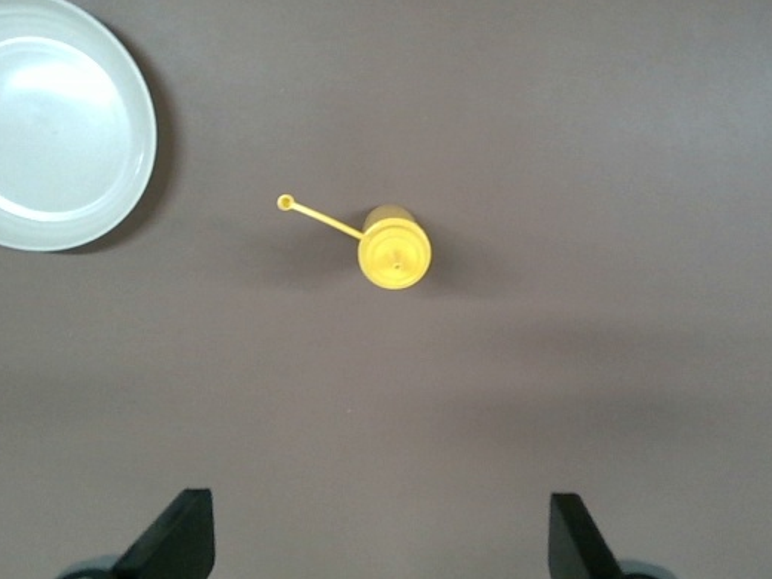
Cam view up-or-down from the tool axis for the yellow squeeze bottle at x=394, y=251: up
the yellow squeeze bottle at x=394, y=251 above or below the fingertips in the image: above
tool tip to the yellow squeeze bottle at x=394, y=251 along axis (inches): 8.3
